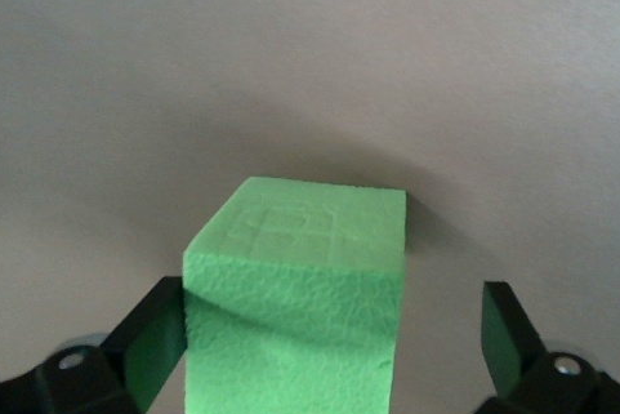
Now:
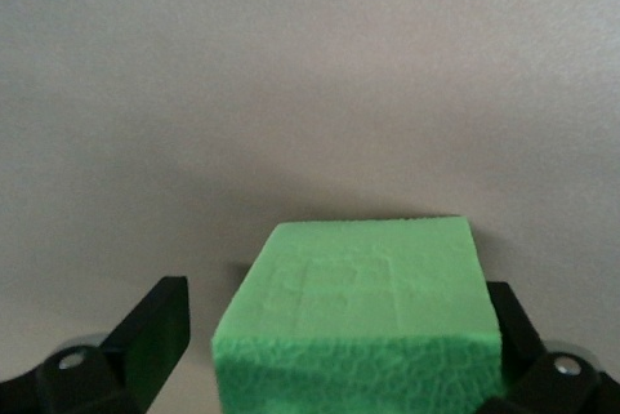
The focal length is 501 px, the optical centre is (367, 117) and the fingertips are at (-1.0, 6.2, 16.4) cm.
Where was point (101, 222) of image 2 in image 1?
[109, 163]
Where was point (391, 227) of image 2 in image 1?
[342, 191]
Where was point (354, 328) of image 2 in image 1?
[294, 258]
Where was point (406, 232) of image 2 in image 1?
[353, 196]
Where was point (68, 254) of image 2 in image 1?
[77, 188]
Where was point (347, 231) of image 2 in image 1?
[305, 189]
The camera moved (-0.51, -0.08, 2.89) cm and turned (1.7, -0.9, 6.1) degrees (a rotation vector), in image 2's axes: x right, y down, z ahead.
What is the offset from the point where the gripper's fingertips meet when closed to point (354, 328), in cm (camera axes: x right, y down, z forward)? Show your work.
In image 1: (294, 258)
Lens distortion: small
Without the rotation = (294, 258) rotated by (-1.7, 0.9, -6.1) degrees = (318, 280)
Disparity in y = 280 - 328 = -48 px
Pixels from centre = 280 - 117 = 163 px
Depth = (focal length · move down - pixels from centre · move ahead) / disparity = (501 · (-0.08) - 163 · 2.89) / (-48) = (-40.08 - 471.07) / (-48) = -511.15 / (-48) = 10.6 cm
Right of the camera = (x - centre x) · depth / focal length = (354 - 367) · 10.6 / 501 = -0.3 cm
Down from the camera = (y - centre y) · depth / focal length = (328 - 117) · 10.6 / 501 = 4.5 cm
From the fingertips = (right, down, depth) - fingertips = (-0.3, 4.5, 10.6) - (-1.0, 6.2, 16.4) = (0.7, -1.7, -5.8) cm
Between the fingers? no
